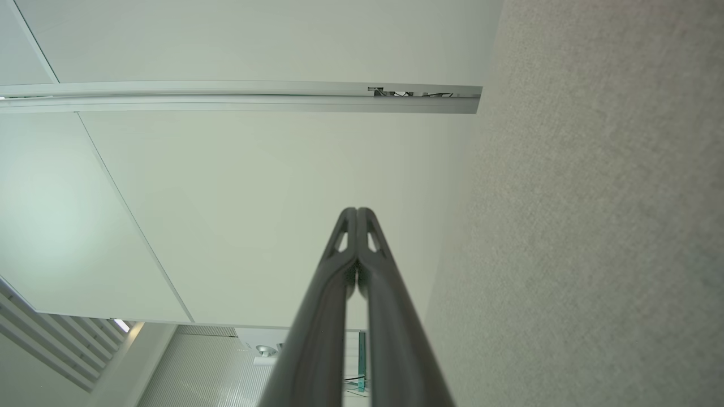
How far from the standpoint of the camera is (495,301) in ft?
0.89

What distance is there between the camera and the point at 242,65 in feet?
1.94

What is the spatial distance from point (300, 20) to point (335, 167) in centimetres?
33.5

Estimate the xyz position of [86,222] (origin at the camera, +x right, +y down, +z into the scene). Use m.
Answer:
(-0.876, 0.075, 0.848)

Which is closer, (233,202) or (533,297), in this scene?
(533,297)

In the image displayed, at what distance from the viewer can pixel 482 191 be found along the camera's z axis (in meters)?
0.31

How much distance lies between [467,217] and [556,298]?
0.18 m

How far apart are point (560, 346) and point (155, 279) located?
48.69 inches

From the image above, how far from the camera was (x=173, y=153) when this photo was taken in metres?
0.72

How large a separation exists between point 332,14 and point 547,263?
559 mm

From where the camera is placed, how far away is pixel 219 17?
1.759ft

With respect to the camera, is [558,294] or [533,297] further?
[533,297]

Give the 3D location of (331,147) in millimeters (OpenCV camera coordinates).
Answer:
(-75, -131, 703)

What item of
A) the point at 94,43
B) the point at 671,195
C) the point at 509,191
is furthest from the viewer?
the point at 94,43

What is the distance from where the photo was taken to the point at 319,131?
677mm

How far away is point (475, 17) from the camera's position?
52.9cm

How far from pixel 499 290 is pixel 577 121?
0.17m

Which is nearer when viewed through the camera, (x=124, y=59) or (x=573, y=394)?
(x=573, y=394)

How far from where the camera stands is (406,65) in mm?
586

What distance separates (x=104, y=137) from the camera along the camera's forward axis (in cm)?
68.8

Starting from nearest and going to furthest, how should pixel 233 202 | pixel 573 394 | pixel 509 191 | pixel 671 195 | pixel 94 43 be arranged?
1. pixel 671 195
2. pixel 573 394
3. pixel 509 191
4. pixel 94 43
5. pixel 233 202

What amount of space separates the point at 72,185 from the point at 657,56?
3.844 ft

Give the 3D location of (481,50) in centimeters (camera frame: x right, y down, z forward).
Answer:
(24.8, -30.7, 56.2)
